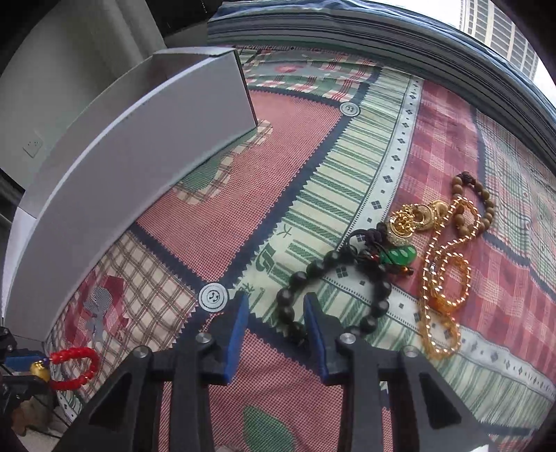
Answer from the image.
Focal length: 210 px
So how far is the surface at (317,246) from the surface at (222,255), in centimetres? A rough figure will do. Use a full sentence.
Taking depth into account, the surface at (317,246) and the surface at (222,255) are 7 centimetres apart.
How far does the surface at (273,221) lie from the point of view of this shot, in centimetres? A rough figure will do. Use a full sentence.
From the lens, the surface at (273,221) is about 16 centimetres away.
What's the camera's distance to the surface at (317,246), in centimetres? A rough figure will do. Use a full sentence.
The photo places the surface at (317,246) at a depth of 14 centimetres.
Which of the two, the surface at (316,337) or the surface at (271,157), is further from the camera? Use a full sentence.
Comparing how far the surface at (316,337) and the surface at (271,157) are from the camera, the farther is the surface at (271,157).
